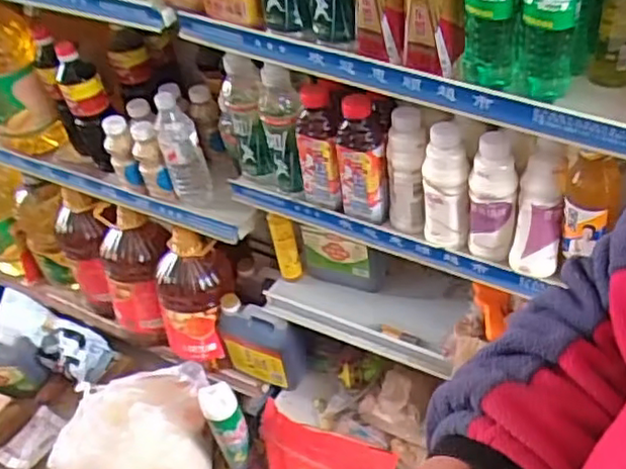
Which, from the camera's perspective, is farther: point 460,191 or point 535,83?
point 460,191

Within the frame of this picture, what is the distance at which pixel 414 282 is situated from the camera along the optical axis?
125.5 cm

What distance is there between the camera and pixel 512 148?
841 mm

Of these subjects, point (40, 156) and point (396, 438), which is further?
point (40, 156)

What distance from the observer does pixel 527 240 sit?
2.826ft

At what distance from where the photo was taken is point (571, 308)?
356 mm

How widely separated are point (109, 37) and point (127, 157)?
0.825ft

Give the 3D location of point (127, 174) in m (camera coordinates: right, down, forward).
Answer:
(-0.340, -0.111, 1.339)

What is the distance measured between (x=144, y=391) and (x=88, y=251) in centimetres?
35.5

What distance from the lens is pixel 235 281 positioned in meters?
1.46

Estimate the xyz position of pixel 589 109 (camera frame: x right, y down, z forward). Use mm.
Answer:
(307, -139, 724)

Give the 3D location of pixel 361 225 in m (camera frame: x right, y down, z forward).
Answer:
(0.076, -0.012, 1.027)

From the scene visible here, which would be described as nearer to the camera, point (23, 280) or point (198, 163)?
point (198, 163)

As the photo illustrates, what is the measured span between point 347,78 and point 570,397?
61.3 cm

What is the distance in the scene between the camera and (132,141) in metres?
1.28

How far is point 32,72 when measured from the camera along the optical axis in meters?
1.39

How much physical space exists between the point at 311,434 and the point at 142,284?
0.50m

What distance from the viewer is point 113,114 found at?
4.259 feet

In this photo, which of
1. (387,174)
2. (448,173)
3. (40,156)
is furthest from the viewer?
(40,156)

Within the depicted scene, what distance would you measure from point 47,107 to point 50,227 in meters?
0.33

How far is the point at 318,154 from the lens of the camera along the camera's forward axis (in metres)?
0.99

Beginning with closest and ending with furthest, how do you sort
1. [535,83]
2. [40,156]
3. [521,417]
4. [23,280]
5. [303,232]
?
[521,417] → [535,83] → [303,232] → [40,156] → [23,280]

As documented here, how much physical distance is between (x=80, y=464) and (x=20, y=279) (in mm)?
620
